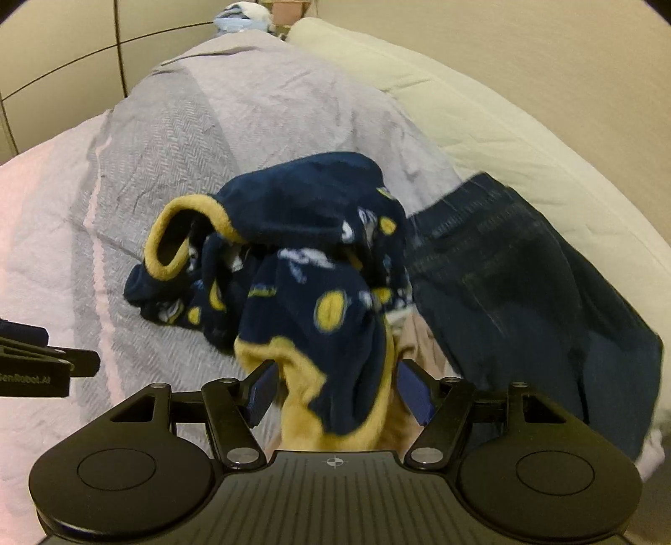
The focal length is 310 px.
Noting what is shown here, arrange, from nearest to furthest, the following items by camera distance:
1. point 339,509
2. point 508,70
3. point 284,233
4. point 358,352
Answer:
1. point 339,509
2. point 358,352
3. point 284,233
4. point 508,70

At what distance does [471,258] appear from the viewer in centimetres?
33.4

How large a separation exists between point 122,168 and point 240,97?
0.268m

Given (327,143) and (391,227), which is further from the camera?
(327,143)

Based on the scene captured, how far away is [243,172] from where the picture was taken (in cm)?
42.7

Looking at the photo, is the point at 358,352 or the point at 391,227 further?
the point at 391,227

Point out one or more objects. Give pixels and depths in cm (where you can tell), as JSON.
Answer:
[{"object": "fleece pyjama garment", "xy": [319, 268]}, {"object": "jeans", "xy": [524, 276], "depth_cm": 29.3}, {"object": "beige garment", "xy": [419, 339], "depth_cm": 31.4}]

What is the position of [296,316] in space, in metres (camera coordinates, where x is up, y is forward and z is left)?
(-0.019, 0.227, 0.026)

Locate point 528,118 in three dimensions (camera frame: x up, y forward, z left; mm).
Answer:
(304, 397, -346)

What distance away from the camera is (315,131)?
17.91 inches

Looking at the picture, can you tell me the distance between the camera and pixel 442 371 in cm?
29.8

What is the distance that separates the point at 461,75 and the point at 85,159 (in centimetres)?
91.9

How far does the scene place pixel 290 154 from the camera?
439mm

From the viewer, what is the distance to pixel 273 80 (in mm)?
496

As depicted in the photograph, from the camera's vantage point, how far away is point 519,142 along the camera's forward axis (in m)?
0.375

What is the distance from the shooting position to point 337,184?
355 millimetres

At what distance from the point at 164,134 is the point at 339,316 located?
1.649 ft

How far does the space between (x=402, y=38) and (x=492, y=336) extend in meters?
0.823
